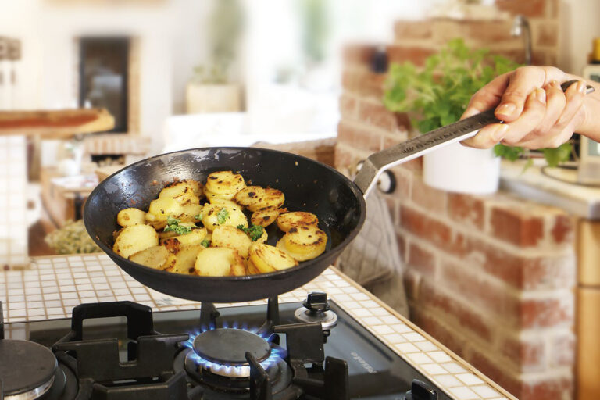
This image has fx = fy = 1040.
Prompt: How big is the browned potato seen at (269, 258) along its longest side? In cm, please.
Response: 4.5

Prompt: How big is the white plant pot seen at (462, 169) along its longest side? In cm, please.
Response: 12.9

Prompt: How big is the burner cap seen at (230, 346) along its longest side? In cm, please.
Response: 7.4

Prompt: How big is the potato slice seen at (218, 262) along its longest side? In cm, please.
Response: 4.4

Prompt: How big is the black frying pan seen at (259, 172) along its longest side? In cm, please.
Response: 50.8

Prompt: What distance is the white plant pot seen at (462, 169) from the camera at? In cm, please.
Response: 174.2

